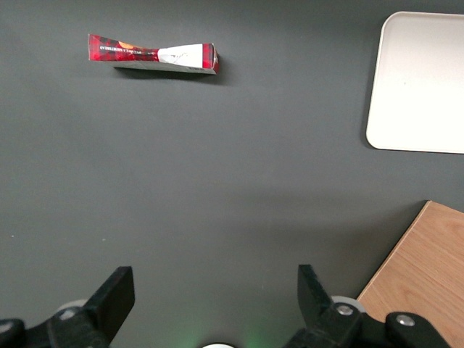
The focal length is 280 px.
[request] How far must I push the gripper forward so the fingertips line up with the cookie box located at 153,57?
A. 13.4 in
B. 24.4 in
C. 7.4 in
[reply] A
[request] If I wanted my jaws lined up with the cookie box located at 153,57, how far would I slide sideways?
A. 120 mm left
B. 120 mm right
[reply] A
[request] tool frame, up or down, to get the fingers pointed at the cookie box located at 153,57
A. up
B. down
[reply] A
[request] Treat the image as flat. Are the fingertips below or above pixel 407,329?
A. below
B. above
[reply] B
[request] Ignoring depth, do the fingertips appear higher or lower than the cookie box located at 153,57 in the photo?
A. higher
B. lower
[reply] B
